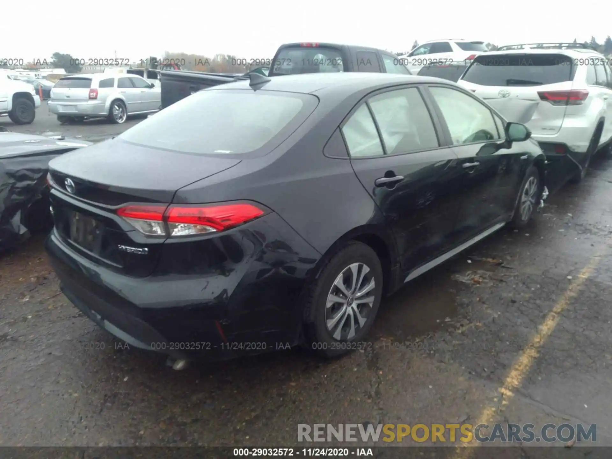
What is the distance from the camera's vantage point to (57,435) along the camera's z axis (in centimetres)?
238

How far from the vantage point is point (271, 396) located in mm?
2645

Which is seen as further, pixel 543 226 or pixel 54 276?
pixel 543 226

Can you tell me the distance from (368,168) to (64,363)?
6.98 ft

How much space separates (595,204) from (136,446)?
563 cm

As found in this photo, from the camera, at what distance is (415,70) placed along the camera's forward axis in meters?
15.8

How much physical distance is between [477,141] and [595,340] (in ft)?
5.43

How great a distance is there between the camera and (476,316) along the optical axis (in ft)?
11.1

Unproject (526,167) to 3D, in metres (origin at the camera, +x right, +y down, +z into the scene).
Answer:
(2.04, -0.57, 4.54)

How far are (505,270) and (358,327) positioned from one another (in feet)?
5.80

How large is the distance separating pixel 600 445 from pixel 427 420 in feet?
2.61

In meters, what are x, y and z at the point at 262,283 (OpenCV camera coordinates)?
(-0.20, 0.26, 2.33)

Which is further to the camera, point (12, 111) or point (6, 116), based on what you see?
point (6, 116)

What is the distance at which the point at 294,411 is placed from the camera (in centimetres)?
254

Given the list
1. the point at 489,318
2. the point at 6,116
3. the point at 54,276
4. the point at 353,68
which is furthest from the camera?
the point at 6,116

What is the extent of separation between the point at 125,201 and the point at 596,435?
2.50m

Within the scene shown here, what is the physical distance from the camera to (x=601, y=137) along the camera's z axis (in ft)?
22.2

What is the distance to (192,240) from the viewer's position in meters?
2.19

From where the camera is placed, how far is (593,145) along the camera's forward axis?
21.3 feet

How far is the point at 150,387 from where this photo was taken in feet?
8.92

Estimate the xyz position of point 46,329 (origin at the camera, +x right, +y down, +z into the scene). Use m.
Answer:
(-1.72, 0.66, 3.26)

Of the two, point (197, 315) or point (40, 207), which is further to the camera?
point (40, 207)

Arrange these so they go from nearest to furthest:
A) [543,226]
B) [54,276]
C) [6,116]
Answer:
[54,276]
[543,226]
[6,116]
